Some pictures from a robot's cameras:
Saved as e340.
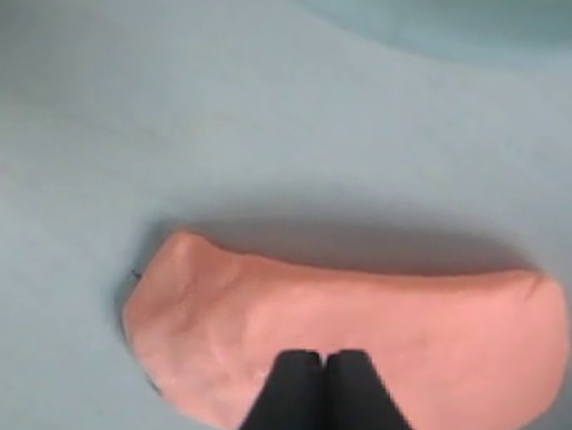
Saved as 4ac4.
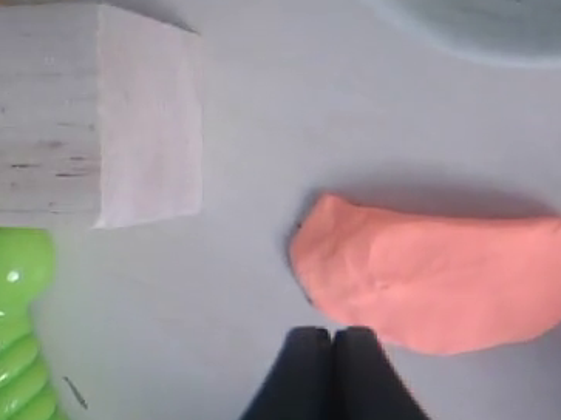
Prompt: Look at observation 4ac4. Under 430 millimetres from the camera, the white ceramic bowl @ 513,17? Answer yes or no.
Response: yes

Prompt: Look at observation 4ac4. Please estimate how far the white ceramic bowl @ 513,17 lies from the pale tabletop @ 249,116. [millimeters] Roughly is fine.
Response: 93 millimetres

